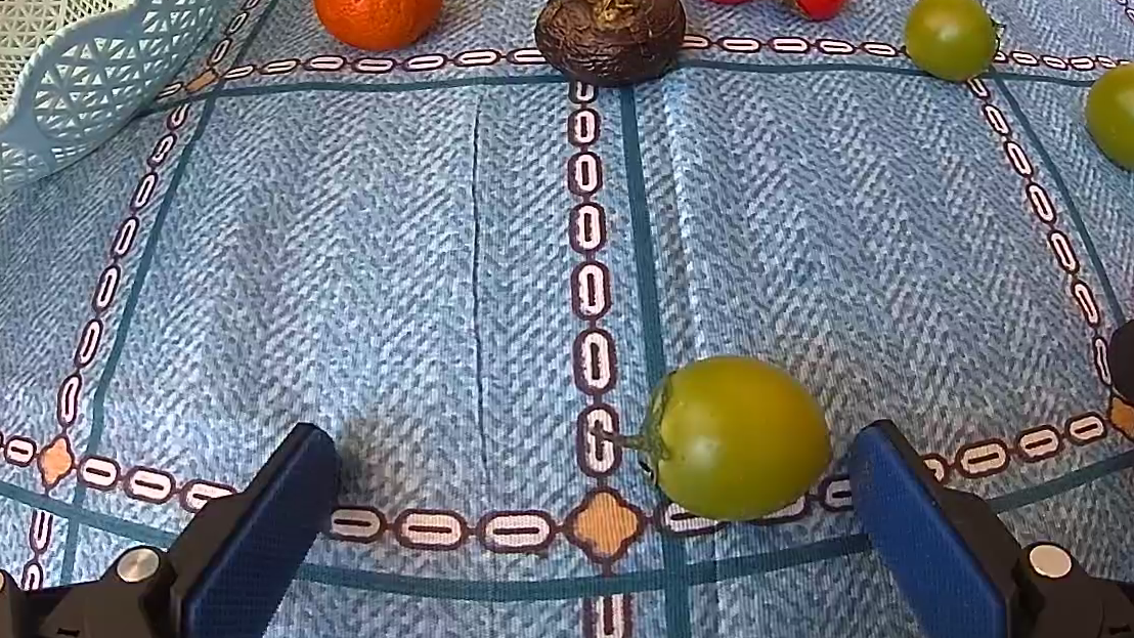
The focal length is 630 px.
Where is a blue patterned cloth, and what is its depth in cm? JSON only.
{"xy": [391, 249], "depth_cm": 14.0}
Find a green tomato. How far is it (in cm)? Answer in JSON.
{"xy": [740, 438], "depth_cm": 9.1}
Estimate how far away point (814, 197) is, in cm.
14.5
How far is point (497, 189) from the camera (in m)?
0.149
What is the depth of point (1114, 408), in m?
0.108
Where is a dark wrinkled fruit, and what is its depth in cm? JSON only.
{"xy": [611, 26], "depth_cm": 15.5}
